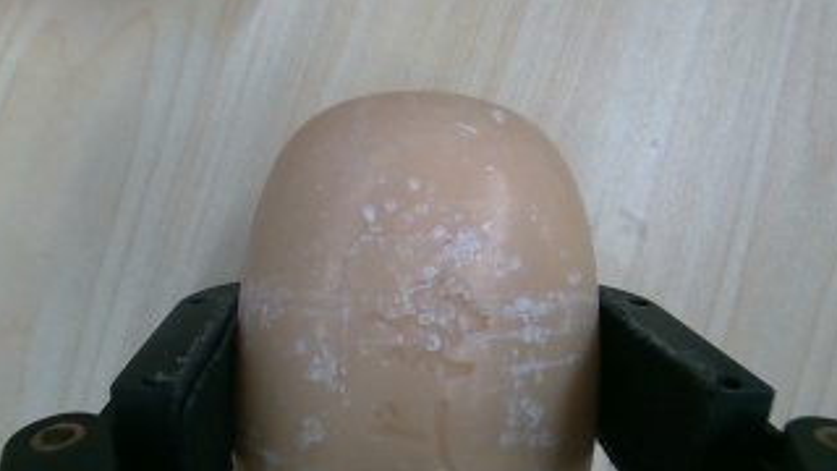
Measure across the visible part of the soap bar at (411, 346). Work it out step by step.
Physical span ~ 5.2 cm
Endpoints: (239, 346), (595, 346)
Apparent span = 595 - 239 = 356 px
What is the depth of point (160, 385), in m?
0.067
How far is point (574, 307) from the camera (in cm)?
8.2
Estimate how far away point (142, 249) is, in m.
0.136
